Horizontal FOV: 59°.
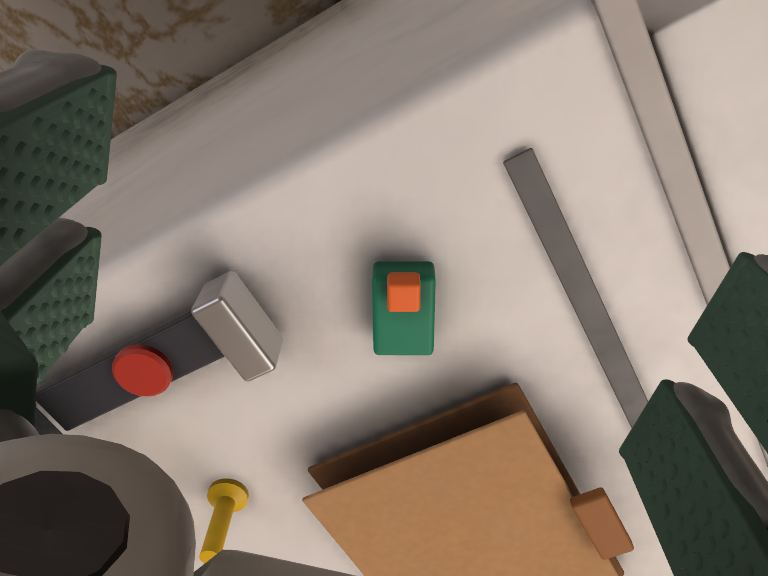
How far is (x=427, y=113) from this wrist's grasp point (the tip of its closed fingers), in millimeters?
205

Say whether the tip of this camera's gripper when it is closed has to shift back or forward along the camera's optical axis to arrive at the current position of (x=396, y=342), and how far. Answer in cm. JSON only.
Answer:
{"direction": "forward", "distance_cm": 22.6}

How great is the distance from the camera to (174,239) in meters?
0.35

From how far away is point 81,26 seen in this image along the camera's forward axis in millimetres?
1139

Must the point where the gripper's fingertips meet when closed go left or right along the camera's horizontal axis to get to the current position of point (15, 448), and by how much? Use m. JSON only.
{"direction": "left", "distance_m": 0.026}

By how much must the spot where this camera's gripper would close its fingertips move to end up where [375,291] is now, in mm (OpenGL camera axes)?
(-8, -2, -212)

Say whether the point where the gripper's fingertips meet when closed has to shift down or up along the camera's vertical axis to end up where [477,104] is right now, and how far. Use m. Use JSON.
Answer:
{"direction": "up", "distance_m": 0.084}

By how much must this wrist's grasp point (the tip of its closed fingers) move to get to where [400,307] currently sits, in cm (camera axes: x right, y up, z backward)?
(0.4, -1.0, -20.3)

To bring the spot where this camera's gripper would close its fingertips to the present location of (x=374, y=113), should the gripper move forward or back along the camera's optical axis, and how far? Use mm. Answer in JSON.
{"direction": "forward", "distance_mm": 194}

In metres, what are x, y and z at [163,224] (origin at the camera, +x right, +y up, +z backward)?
(-0.115, 0.033, -0.356)

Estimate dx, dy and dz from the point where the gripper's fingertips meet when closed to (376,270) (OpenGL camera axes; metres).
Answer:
(-0.007, 0.008, -0.215)

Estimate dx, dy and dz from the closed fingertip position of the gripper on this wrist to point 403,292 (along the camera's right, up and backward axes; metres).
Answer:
(0.006, -0.003, -0.199)

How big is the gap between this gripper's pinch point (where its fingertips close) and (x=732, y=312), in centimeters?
5.9

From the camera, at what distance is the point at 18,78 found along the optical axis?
0.09 metres

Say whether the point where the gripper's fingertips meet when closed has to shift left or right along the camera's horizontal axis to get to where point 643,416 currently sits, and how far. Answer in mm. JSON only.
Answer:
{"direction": "right", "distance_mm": 50}

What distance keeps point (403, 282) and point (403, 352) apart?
0.156 feet

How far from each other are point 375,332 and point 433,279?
43mm

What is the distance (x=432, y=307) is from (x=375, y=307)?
2.9 cm

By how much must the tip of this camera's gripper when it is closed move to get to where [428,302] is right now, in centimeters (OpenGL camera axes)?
(1.9, -0.8, -21.4)

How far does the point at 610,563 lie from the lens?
1.361 feet
